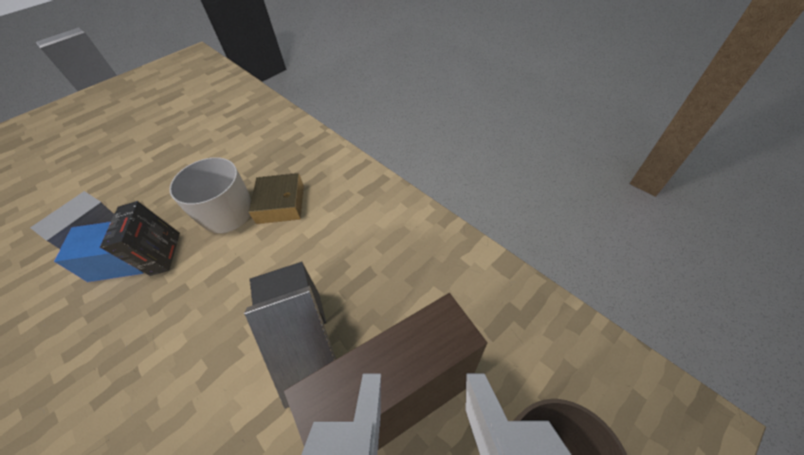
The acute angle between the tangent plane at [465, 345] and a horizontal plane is 0 deg.
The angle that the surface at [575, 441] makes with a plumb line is 4 deg.
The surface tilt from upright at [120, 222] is 80 deg.
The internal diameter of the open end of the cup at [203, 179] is 83 millimeters.
